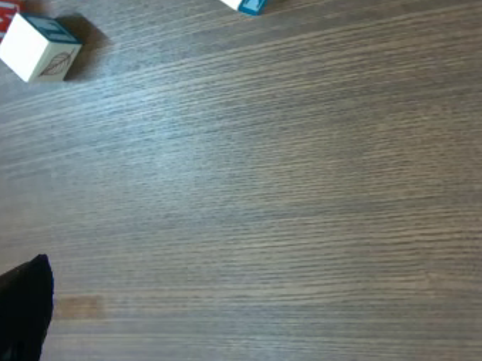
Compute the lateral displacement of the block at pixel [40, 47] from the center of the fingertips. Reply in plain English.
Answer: Seen from the wrist camera, the block at pixel [40, 47] is offset from the fingertips by 13.8 cm left.
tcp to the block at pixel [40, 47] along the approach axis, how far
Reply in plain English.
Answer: The forward distance from the fingertips along the approach axis to the block at pixel [40, 47] is 18.8 cm.
